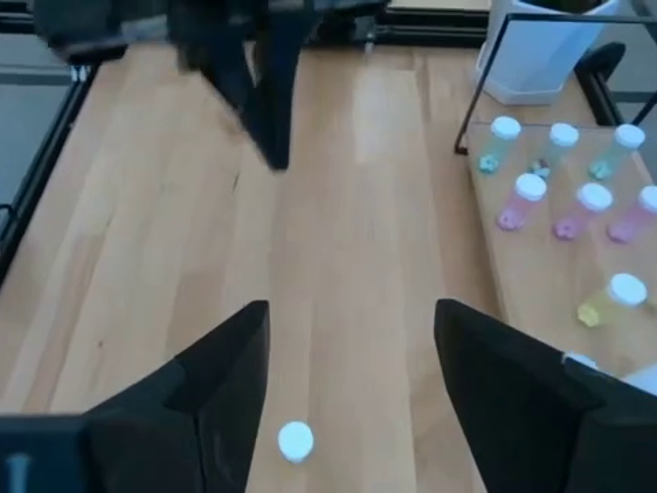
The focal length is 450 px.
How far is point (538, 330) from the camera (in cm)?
39.5
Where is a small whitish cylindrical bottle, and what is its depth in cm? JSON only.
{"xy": [622, 295], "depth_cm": 34.7}
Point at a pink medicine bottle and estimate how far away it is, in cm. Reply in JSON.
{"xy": [527, 193], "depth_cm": 40.4}
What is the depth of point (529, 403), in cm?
6.7
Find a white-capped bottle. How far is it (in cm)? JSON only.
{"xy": [561, 143], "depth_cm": 44.3}
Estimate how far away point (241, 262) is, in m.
0.48
